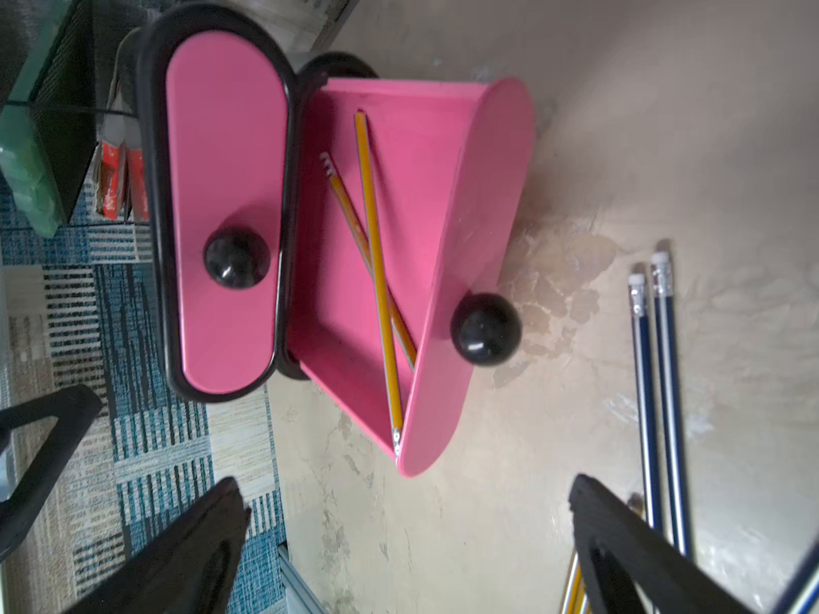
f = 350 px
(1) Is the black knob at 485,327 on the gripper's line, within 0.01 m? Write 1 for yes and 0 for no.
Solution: 0
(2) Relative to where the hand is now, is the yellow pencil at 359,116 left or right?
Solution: left
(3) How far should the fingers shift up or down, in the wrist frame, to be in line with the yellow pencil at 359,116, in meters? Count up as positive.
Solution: +0.089
